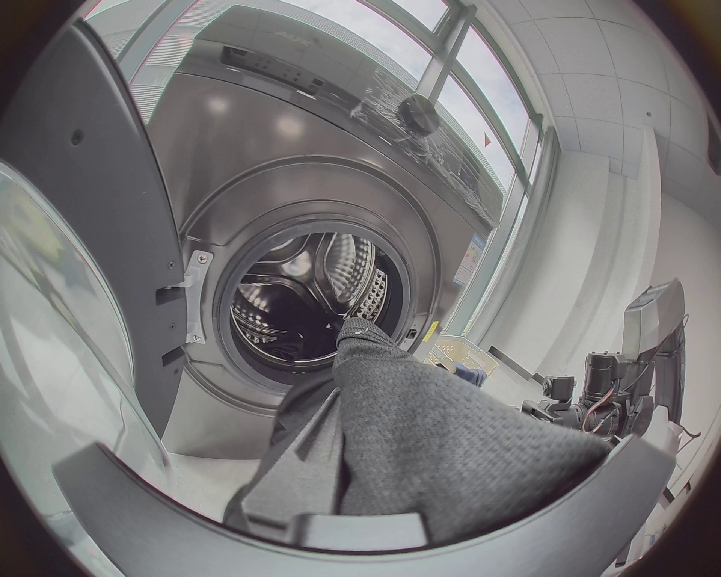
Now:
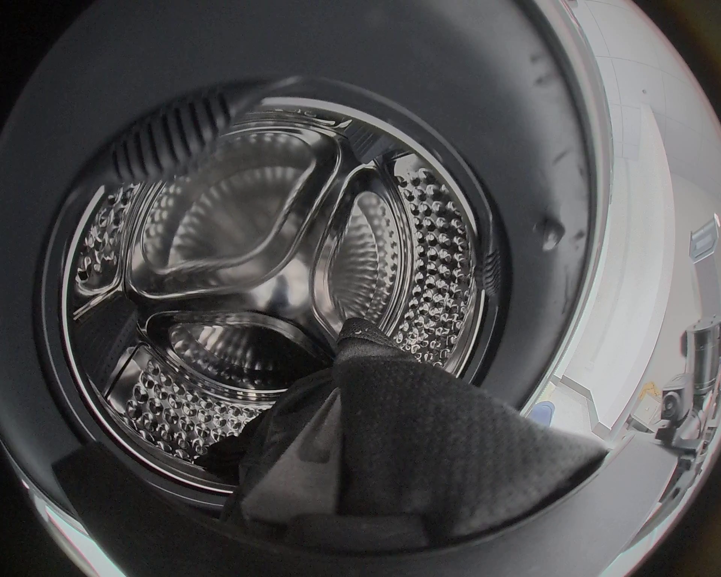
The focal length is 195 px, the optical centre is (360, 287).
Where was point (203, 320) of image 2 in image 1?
[250, 279]
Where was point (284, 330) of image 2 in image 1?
[295, 289]
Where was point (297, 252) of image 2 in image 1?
[306, 246]
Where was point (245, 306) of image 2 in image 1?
[276, 273]
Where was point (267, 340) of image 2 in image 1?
[285, 294]
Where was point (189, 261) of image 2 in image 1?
hidden
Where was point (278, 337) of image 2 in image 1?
[291, 293]
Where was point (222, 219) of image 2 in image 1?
hidden
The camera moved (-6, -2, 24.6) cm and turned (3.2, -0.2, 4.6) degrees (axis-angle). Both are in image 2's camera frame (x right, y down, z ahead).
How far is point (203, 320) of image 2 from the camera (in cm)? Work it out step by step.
Match in image 1: (250, 279)
Lens distortion: too large to triangulate
Depth ≈ 24.5 cm
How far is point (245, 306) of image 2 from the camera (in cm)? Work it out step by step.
Match in image 1: (276, 273)
Lens distortion: too large to triangulate
Depth ≈ 25.9 cm
